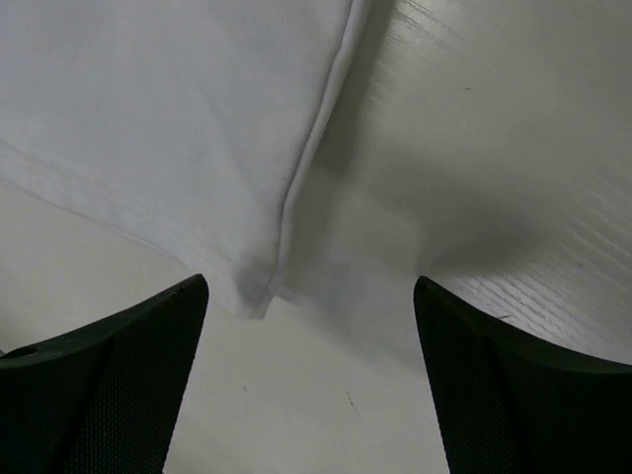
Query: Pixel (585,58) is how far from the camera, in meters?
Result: ~0.105 m.
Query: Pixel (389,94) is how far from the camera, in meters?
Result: ~0.129 m.
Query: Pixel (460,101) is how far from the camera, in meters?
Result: ~0.122 m.
